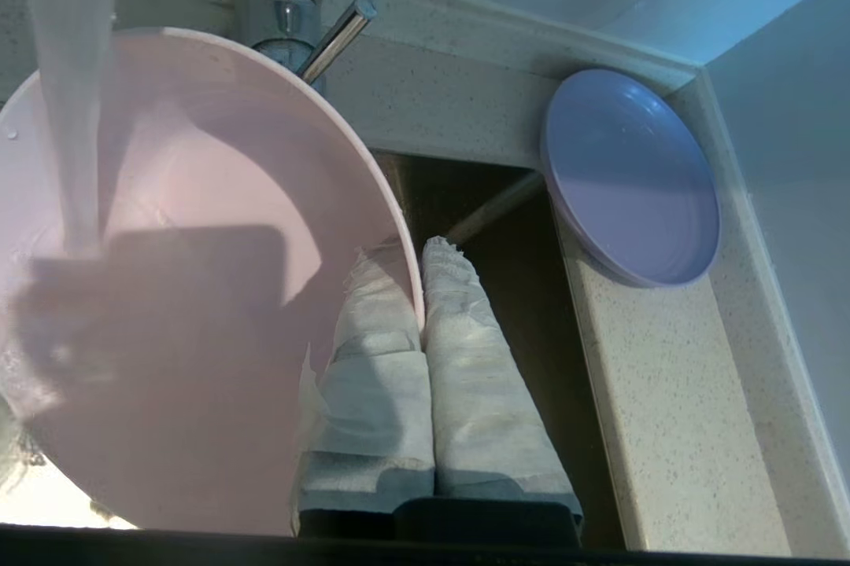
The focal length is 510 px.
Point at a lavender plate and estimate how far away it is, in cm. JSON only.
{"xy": [632, 173], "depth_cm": 47.2}
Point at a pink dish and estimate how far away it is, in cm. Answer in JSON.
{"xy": [172, 315], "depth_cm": 15.8}
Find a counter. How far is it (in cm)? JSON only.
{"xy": [667, 377], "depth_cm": 42.5}
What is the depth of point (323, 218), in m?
0.142
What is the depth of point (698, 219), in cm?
47.8
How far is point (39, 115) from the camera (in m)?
0.119
